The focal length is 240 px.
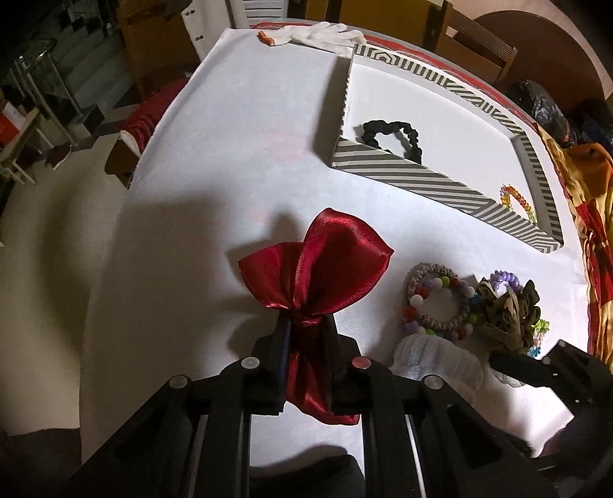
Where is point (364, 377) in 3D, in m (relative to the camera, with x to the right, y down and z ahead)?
(0.020, 0.041, 0.072)

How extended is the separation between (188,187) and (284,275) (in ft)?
0.401

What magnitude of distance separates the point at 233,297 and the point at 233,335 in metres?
0.026

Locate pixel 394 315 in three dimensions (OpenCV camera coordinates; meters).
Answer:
(0.063, 0.043, 0.159)

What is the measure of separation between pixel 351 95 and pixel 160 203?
9.13 inches

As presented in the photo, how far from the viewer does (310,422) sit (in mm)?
132

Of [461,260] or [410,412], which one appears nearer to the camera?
[410,412]

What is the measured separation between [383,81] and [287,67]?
0.130 metres

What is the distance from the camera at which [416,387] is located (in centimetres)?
6.8

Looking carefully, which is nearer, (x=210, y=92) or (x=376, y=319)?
(x=376, y=319)

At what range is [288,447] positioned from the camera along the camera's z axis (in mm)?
125

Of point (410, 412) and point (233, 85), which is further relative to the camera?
point (233, 85)

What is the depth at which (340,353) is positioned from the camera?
0.085 meters

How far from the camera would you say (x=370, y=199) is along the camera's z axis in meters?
0.184

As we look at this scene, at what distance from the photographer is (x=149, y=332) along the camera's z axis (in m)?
0.137

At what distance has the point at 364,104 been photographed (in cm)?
22.0

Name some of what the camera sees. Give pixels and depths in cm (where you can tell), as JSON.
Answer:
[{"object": "striped tray", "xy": [402, 172], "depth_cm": 17.0}, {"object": "orange bead bracelet", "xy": [515, 199]}, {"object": "black scrunchie", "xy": [394, 134], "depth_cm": 21.2}, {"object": "white glove", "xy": [326, 32]}, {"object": "red satin bow", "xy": [326, 268], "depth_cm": 11.2}]

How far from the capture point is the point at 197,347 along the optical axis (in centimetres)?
13.9
